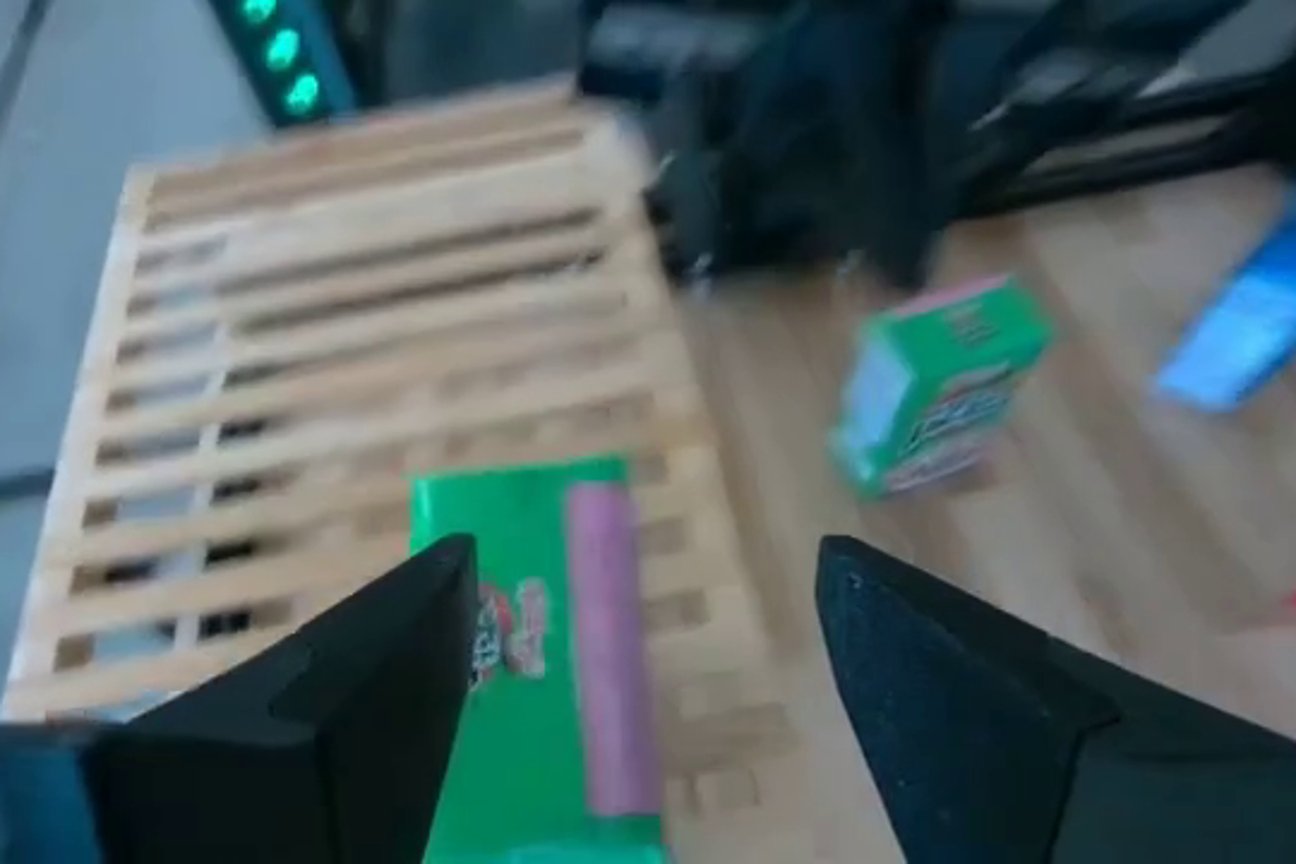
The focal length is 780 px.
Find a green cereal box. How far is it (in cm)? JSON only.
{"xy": [954, 346], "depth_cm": 35.7}
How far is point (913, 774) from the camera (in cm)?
8.2
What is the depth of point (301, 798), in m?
0.05
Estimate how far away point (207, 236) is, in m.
0.37
